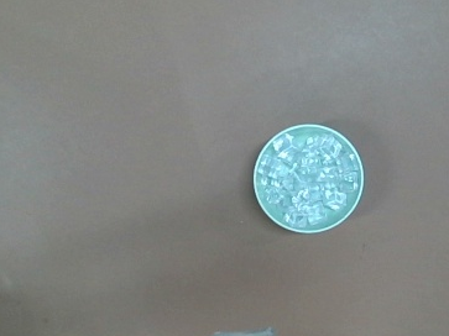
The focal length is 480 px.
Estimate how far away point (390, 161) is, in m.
0.631
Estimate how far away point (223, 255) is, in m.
0.657
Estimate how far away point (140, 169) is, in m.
0.640
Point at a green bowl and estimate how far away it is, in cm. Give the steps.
Pixel: (307, 168)
Opposite edges: (254, 178), (363, 178)
Size in the image = 363 − 254 = 109 px
Actual size ≈ 13.4 cm
Distance from the camera = focal length × actual size / size in the image = 480 × 13.4 / 109 = 59.0 cm
